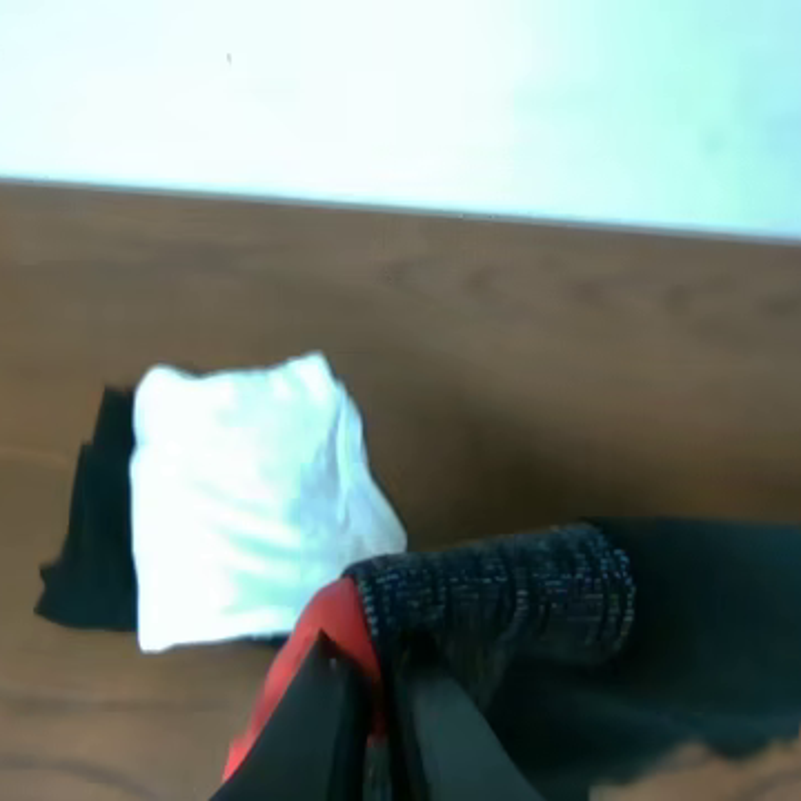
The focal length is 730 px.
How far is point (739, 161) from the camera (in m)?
0.72
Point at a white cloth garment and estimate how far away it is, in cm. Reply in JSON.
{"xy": [261, 510], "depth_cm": 53.3}
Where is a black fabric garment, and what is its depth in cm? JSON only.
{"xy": [87, 599], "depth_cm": 51.5}
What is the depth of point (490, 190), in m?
0.78
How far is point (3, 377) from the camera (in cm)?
68.4
